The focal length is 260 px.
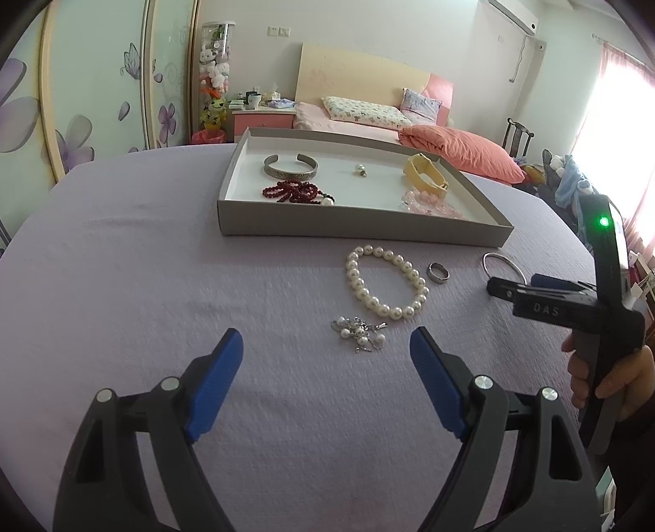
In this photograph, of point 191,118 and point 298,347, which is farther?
point 191,118

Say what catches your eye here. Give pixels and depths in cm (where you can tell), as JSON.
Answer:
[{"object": "pearl bracelet", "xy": [386, 281]}, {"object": "ring", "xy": [437, 271]}, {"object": "silver cuff", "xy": [289, 170], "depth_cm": 30.2}, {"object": "grey tray", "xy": [362, 232], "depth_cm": 22.3}]

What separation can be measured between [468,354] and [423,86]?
8.238 ft

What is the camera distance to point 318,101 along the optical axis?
1.803 metres

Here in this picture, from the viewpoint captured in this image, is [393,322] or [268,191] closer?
[393,322]

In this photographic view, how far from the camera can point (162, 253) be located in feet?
0.588

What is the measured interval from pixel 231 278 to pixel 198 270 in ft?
0.093

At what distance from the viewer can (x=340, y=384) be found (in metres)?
0.137

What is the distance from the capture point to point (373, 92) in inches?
71.37

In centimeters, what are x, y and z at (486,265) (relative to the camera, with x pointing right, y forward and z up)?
(17.6, 24.5, 0.1)

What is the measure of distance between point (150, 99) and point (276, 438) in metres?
1.520

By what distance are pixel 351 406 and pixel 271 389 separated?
0.045 meters

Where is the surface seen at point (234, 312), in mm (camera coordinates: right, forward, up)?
(-60, 158, -30)

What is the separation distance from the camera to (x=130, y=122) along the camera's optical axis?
800 mm

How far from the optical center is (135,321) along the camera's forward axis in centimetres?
13.4

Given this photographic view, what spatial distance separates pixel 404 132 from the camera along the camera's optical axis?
146.2 centimetres

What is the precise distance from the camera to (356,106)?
5.387 ft

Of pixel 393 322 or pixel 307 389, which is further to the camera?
pixel 393 322
